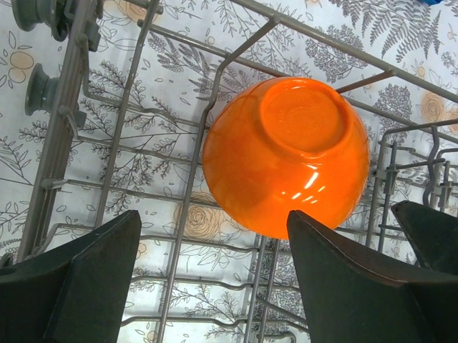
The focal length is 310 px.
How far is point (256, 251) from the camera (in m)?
0.253
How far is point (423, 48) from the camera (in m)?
0.329
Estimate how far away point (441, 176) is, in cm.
33.8
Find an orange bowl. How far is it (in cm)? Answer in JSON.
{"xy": [286, 160], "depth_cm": 16.8}
